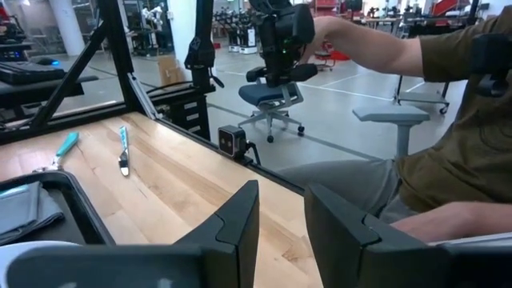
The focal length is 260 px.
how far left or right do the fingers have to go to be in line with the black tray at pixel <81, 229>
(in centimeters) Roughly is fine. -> For the black tray at pixel <81, 229>: 23 cm left.
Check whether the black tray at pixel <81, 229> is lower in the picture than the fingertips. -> Yes.
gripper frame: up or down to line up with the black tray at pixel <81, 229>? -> For pointing at the black tray at pixel <81, 229>, the required vertical shift in the gripper's own frame is down.
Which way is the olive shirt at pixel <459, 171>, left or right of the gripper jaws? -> right
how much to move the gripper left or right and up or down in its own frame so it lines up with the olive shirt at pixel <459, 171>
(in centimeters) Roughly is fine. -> The in-plane displacement from the gripper axis to the olive shirt at pixel <459, 171> amounts to 31 cm right and 12 cm down.
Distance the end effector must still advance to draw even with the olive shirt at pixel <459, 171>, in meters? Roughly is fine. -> About 0.28 m.
